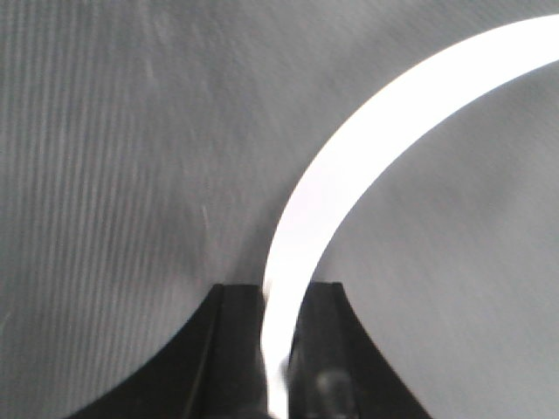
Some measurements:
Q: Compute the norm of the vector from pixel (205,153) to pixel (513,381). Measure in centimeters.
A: 13.6
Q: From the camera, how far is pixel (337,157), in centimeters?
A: 10.6
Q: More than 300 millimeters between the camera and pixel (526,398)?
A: nope
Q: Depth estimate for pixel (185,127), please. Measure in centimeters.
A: 11.2
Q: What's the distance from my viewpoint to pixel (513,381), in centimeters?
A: 15.4
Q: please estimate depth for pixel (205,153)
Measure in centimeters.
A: 11.7
